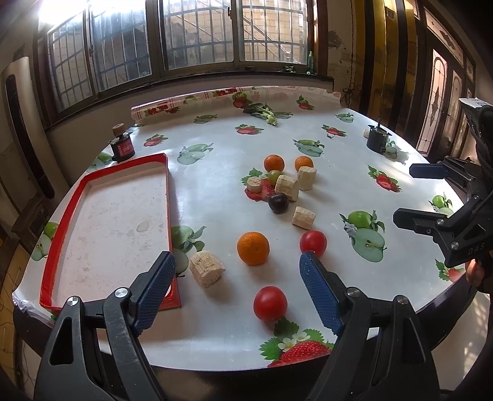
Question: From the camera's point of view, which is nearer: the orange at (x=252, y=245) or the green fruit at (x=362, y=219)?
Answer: The orange

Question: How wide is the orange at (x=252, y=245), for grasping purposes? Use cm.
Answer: Approx. 3.4 cm

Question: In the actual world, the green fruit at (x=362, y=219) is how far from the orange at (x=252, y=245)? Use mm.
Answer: Approx. 182 mm

